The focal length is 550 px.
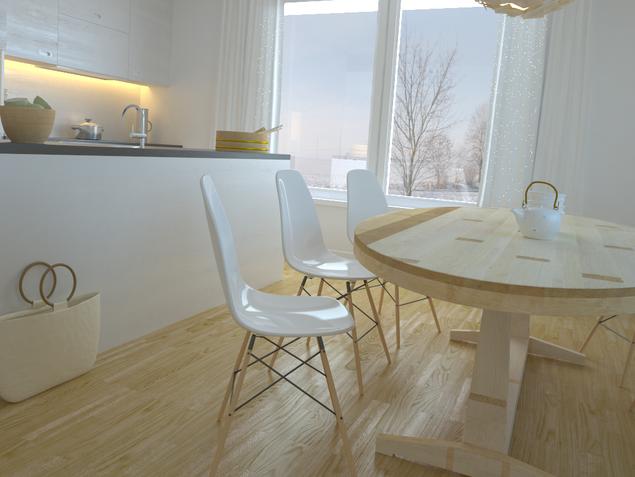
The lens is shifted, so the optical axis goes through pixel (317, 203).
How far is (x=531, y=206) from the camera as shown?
7.46ft

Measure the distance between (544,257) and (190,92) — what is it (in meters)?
4.69

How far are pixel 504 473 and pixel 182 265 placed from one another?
195 centimetres

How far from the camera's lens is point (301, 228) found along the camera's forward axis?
2.63 meters

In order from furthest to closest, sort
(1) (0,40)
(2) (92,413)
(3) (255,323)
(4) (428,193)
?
(4) (428,193) → (1) (0,40) → (2) (92,413) → (3) (255,323)

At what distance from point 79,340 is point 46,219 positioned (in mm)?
507

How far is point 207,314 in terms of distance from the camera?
321 cm

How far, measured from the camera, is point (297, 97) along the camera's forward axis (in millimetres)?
5278

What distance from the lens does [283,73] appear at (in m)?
5.32

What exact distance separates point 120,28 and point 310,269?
12.1 feet

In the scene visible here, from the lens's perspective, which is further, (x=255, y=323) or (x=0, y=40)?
(x=0, y=40)

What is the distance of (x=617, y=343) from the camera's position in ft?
10.4

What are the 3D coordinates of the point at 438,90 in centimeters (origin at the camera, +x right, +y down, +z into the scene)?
(104, -98, 473)

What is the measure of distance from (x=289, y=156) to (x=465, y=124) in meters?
1.60

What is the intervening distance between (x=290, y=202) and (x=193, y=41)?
143 inches

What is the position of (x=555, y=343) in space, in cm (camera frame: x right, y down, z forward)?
(135, 79, 311)

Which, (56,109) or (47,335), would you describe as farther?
(56,109)

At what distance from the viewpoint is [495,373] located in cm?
171

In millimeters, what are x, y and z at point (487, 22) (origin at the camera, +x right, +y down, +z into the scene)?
(1404, -1492, 4527)

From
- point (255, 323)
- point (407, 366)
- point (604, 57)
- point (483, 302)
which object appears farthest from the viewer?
point (604, 57)

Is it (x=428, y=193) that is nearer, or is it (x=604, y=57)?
(x=604, y=57)

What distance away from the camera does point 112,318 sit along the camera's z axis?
259 cm

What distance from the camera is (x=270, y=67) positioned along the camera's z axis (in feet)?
17.2
